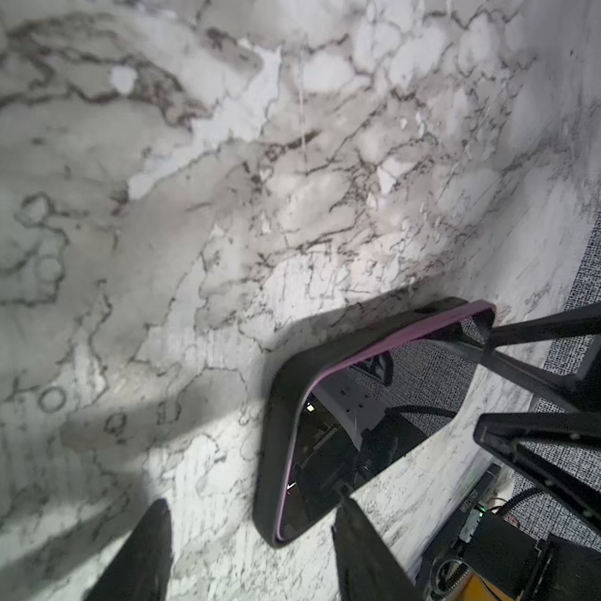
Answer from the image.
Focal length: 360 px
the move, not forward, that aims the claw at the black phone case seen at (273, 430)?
Right by 0.9 cm / up by 0.2 cm
